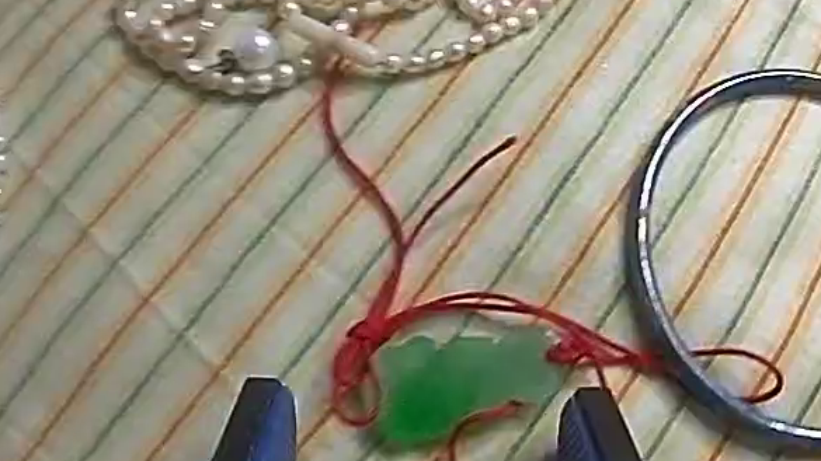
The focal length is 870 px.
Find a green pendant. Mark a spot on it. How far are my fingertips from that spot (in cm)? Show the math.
Where the fingertips would meet: pixel (422, 413), depth ≈ 12.9 cm
Green pendant: pixel (428, 381), depth ≈ 13.6 cm
Forward = object depth − fingertip depth = 13.6 − 12.9 = 0.7 cm
Right of the fingertips ≈ 0.1 cm
Down from the fingertips ≈ -0.3 cm
Straight-line distance = √(forward² + right² + down²) = √(0.7² + 0.1² + (-0.3)²) = 0.8 cm
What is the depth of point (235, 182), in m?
0.154
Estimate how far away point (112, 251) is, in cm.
15.0
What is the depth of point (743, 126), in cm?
15.3
